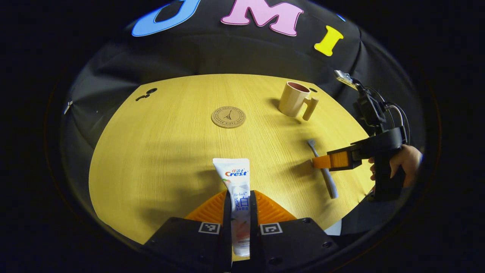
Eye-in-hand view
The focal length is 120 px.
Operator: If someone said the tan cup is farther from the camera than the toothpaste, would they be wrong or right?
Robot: Right.
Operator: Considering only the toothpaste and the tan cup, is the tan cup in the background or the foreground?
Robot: The background.
